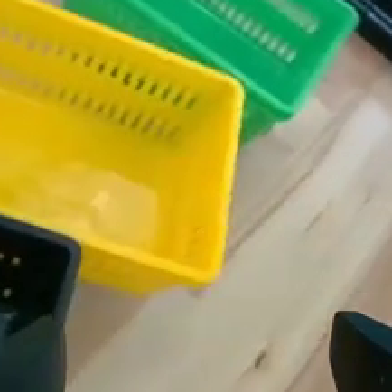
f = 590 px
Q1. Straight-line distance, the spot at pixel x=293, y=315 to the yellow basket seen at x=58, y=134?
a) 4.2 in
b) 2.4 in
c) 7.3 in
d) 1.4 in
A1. c

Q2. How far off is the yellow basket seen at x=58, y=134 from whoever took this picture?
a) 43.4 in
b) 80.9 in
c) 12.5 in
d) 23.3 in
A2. c

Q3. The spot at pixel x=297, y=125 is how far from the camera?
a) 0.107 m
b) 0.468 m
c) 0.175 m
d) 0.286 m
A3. b

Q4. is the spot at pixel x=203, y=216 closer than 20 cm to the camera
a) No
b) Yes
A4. a

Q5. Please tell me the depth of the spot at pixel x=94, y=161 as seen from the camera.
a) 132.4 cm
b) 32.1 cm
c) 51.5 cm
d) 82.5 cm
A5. b

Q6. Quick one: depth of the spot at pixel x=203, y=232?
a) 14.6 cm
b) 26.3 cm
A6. b

